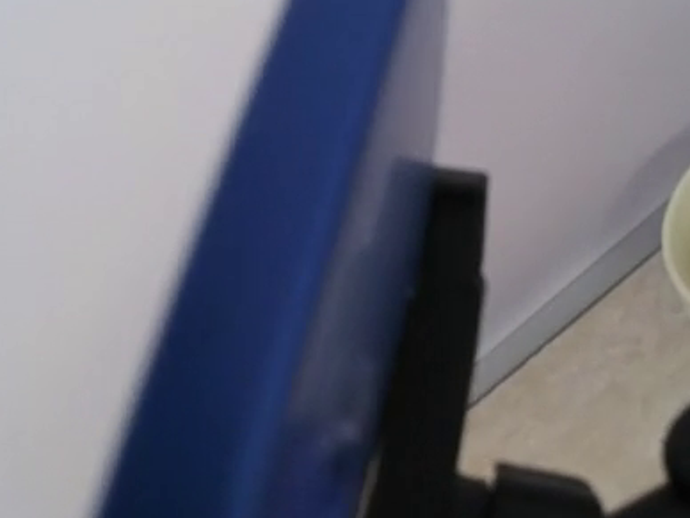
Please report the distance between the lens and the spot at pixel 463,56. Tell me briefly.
It's roughly 385 mm from the lens.

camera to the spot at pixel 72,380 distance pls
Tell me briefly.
It's 421 mm away.

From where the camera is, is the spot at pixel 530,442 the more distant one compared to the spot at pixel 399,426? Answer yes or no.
Yes

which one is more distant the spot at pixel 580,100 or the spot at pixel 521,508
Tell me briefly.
The spot at pixel 580,100 is farther.

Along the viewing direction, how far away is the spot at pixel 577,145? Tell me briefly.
That's 431 mm.

